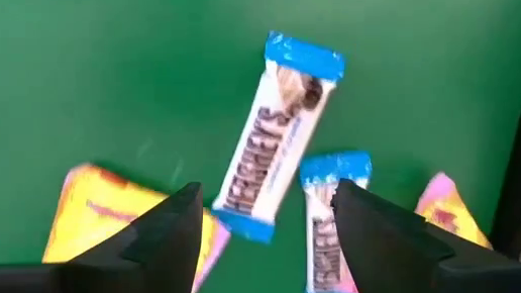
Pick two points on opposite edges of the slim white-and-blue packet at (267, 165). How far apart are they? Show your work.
True size: about 9.2 cm
Edges: (244, 236), (309, 44)
Apparent size = sqrt((309 - 244)^2 + (236 - 44)^2) = 203 px
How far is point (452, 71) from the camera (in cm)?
14.1
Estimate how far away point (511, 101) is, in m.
0.150
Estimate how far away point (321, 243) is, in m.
0.166
